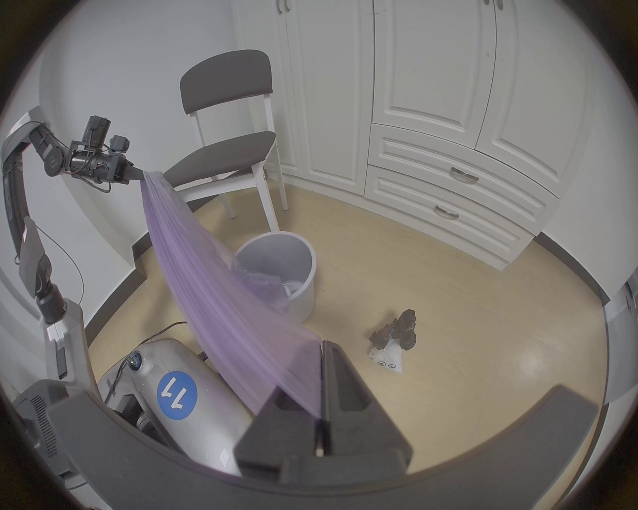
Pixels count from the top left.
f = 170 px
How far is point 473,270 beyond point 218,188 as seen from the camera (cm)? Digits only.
18.2
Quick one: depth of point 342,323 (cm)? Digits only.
53.8
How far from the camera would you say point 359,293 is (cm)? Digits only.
60.6
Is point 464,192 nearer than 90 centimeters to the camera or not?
Yes
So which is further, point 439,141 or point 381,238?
point 381,238
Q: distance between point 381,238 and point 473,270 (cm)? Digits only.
45.8
